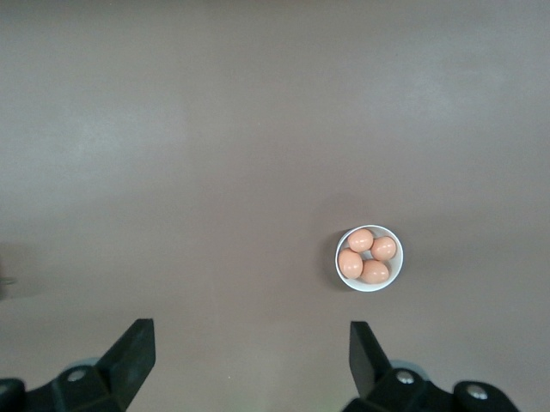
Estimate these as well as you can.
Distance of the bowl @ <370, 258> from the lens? 0.598 m.
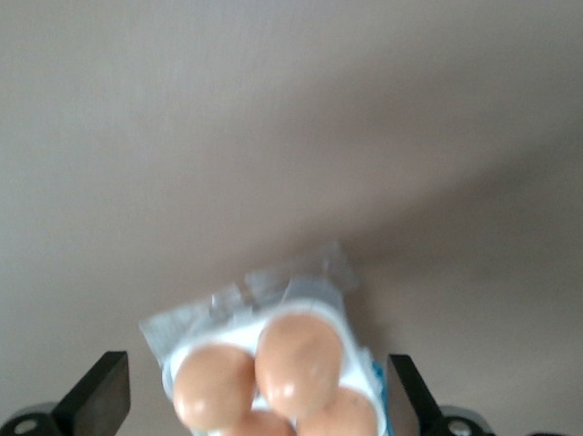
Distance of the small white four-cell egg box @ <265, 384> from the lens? 0.207 m.
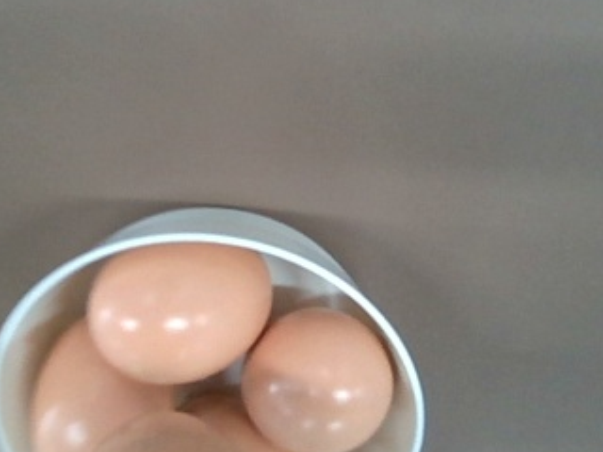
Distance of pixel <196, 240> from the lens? 0.195 m.
